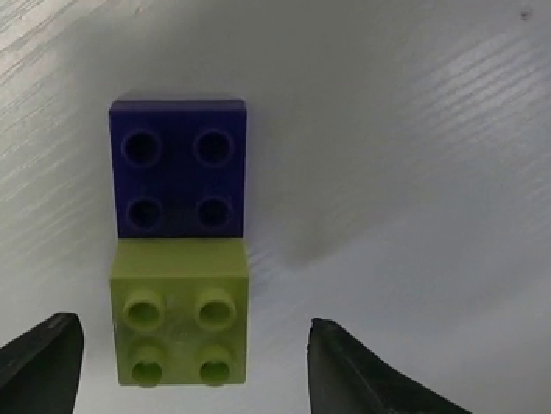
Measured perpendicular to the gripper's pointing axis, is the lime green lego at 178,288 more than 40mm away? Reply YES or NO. NO
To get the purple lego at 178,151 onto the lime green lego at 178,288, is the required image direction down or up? down
